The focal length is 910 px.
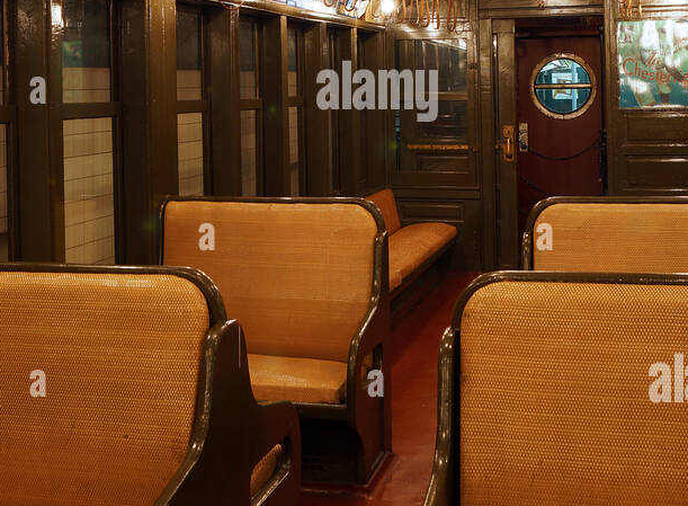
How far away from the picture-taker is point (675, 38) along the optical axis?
877cm

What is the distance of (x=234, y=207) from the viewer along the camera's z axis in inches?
183

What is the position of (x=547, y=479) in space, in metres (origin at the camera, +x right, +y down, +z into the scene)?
(0.48, 0.52, 2.20)

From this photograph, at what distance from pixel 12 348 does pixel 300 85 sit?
5322 mm

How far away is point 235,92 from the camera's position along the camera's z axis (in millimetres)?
6082

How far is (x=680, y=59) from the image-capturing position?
8767 mm

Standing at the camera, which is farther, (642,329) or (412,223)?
(412,223)

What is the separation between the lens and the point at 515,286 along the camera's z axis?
2278 mm

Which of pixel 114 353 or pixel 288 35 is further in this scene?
pixel 288 35

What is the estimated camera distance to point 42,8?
4140 millimetres

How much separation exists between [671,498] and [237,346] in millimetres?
1246

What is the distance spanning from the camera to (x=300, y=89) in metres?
7.74

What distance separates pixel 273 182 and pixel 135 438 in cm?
455

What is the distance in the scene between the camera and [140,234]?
16.8ft

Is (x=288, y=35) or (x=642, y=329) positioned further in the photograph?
(x=288, y=35)

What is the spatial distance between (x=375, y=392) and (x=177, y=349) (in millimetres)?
2050

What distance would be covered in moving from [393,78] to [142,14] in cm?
473

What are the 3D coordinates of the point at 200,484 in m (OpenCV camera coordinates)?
(-0.37, 0.60, 2.52)

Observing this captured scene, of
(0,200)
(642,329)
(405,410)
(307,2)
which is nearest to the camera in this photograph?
(642,329)

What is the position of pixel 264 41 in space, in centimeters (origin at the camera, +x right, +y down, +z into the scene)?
(-61, -162, 686)

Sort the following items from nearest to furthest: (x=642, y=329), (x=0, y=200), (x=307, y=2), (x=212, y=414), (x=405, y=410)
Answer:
(x=642, y=329) → (x=212, y=414) → (x=0, y=200) → (x=405, y=410) → (x=307, y=2)

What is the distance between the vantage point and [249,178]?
6821 mm

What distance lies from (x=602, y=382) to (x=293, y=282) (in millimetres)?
2489
